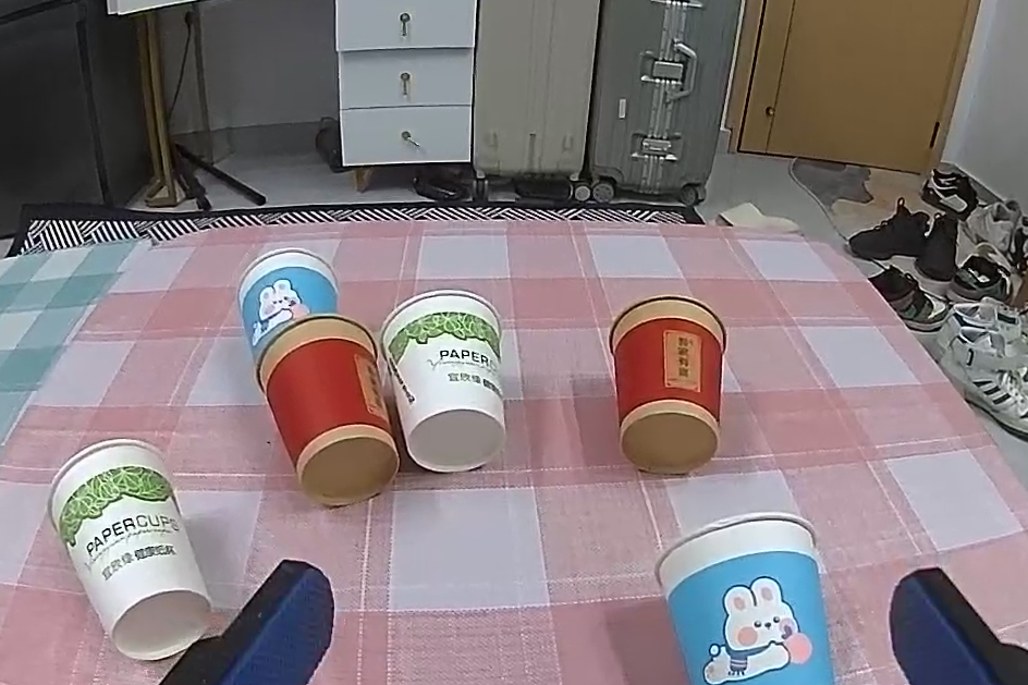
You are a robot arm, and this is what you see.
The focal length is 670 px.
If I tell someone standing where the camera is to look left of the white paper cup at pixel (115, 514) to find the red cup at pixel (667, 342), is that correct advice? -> No
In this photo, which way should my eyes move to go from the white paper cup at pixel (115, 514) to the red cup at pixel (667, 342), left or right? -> Right
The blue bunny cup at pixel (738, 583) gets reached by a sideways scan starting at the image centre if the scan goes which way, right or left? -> Right
